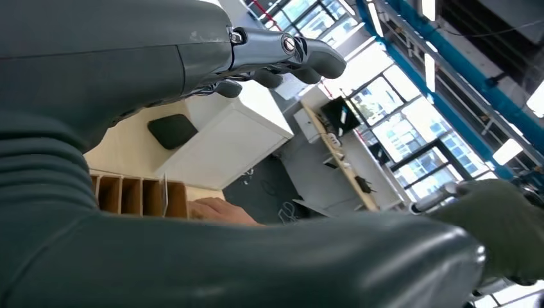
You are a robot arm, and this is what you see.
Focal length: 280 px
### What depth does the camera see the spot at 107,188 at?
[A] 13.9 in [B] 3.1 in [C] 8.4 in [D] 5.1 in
A

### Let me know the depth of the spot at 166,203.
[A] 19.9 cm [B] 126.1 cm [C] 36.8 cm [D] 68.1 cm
C

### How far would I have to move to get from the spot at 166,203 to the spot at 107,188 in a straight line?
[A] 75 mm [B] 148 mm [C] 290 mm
A

